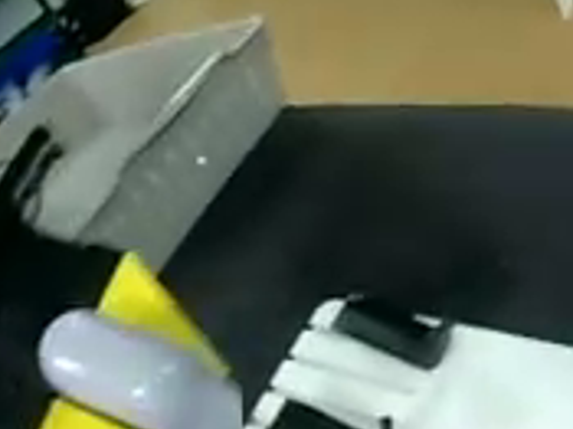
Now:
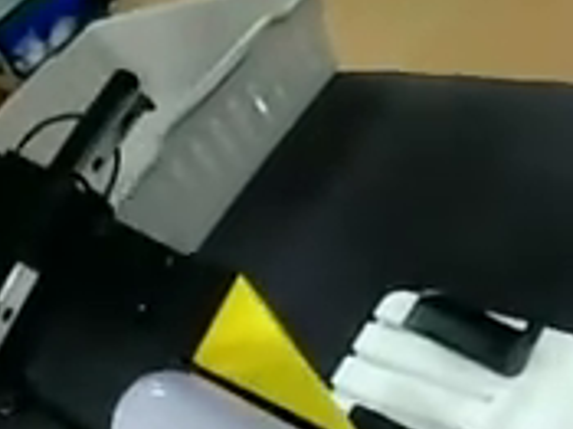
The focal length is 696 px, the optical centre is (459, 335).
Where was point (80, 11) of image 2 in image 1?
[54, 57]
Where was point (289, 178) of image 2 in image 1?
[240, 206]
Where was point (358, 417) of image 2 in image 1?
[291, 410]
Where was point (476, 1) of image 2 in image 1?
[440, 38]
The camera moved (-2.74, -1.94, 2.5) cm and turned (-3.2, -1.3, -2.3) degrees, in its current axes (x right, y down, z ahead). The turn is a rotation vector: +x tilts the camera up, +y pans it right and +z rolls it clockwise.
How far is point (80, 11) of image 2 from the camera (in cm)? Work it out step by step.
Same point in image 1: (54, 57)
Lens distortion: too large to triangulate
Depth ≈ 325.9 cm
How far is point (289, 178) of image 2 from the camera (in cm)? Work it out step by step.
Same point in image 1: (240, 206)
Lens distortion: too large to triangulate
Depth ≈ 44.2 cm
